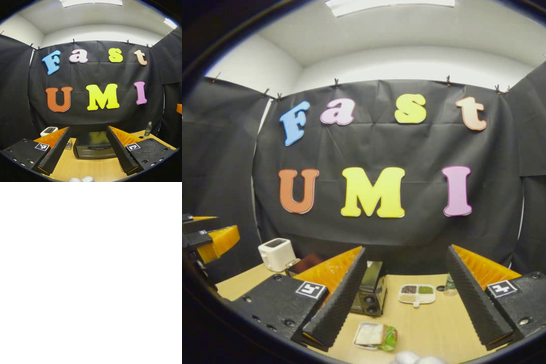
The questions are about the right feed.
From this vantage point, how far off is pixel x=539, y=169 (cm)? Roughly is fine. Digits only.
44
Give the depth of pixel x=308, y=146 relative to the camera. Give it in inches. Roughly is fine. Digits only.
36
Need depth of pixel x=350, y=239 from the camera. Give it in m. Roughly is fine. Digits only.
0.80
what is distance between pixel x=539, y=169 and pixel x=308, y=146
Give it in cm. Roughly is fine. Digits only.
128
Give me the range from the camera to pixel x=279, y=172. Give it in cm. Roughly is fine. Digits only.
88
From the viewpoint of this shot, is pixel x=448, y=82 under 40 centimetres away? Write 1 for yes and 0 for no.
0
